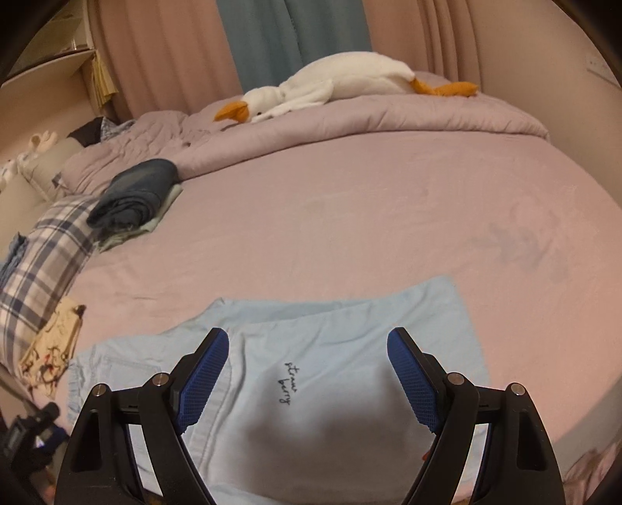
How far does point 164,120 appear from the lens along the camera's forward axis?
892 mm

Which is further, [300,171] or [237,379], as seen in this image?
[300,171]

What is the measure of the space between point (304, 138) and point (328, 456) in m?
0.597

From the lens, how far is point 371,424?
14.4 cm

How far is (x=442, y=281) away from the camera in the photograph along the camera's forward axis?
0.186 metres

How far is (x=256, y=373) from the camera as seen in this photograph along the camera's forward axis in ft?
0.626

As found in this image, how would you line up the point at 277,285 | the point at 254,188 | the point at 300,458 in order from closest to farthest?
the point at 300,458
the point at 277,285
the point at 254,188

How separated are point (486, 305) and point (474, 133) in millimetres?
543

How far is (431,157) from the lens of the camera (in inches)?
15.30

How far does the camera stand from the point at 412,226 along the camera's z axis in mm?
275

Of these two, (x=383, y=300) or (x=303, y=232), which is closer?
(x=383, y=300)

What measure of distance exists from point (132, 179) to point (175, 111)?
0.871 metres

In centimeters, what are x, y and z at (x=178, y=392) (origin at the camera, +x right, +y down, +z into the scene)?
(-4.4, 4.2, 6.4)

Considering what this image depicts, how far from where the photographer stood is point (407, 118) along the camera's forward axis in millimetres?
480

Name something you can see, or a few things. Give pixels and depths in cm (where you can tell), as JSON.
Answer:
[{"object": "plaid pillow", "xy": [42, 267]}, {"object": "white goose plush", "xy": [334, 85], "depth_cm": 56.6}, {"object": "pants", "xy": [330, 349], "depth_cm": 18.8}]

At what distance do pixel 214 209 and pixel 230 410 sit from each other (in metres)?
0.357

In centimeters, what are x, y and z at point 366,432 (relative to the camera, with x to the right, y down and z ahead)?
(4.0, 12.0, 14.0)

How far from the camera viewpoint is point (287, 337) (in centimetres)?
20.3
